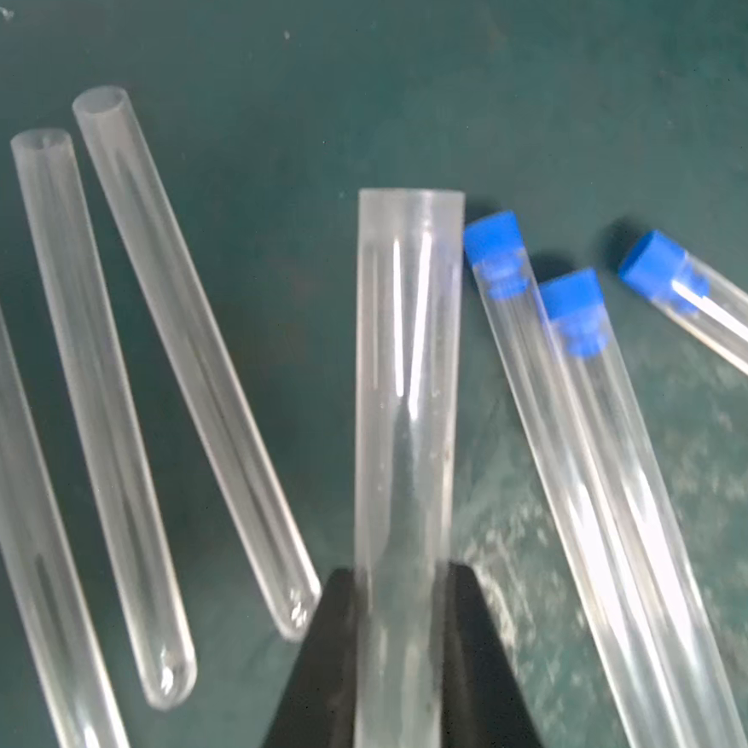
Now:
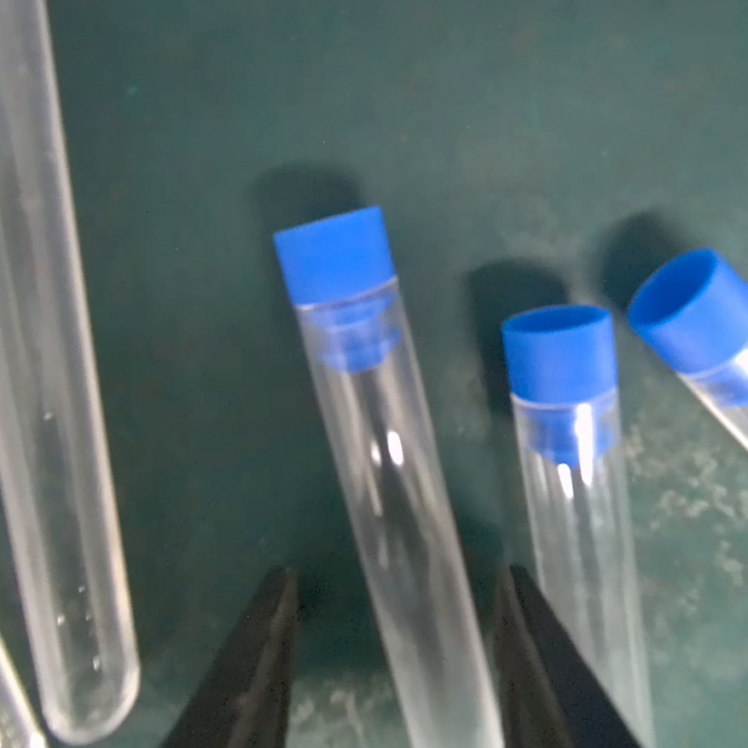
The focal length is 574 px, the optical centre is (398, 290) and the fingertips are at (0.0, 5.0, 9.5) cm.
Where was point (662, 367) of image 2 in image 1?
[639, 297]
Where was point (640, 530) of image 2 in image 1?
[651, 399]
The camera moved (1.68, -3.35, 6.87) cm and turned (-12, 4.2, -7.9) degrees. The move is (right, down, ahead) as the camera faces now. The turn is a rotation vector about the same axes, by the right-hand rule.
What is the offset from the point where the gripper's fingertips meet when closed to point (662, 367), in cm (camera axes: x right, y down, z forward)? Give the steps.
Same point in image 1: (639, 297)
Lens distortion: small
Without the rotation = (639, 297) rotated by (12, -4.2, 7.9) degrees = (599, 207)
Parallax in y = 207 - 367 = -160 px
Pixels from centre = 207 - 290 = -83 px
Depth = (focal length × move down - pixels from centre × move ahead) / parallax = (574 × (-3.35) - (-83) × 6.87) / (-160) = (-1922.9 - (-570.21)) / (-160) = -1352.69 / (-160) = 8.5 cm
Right of the camera = (x - centre x) × depth / focal length = (662 - 398) × 8.5 / 574 = 3.9 cm
Down from the camera = (y - centre y) × depth / focal length = (367 - 290) × 8.5 / 574 = 1.1 cm
Offset = (right, down, depth) - fingertips = (3.9, 1.1, 8.5) - (0.0, 5.0, 9.5) = (3.9, -3.9, -1.0) cm
Would the fingertips close on that exact spot? no
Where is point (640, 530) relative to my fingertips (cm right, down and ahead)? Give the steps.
Same point in image 1: (651, 399)
Lens distortion: small
Without the rotation = (651, 399) rotated by (12, -4.2, 7.9) degrees = (589, 306)
Parallax in y = 306 - 530 = -224 px
Pixels from centre = 306 - 290 = 16 px
Depth = (focal length × move down - pixels from centre × move ahead) / parallax = (574 × (-3.35) - 16 × 6.87) / (-224) = (-1922.9 - 109.92) / (-224) = -2032.82 / (-224) = 9.1 cm
Right of the camera ≈ 3.8 cm
Down from the camera ≈ 3.6 cm
Offset = (right, down, depth) - fingertips = (3.8, 3.6, 9.1) - (0.0, 5.0, 9.5) = (3.8, -1.4, -0.4) cm
Would the fingertips close on that exact spot? maybe
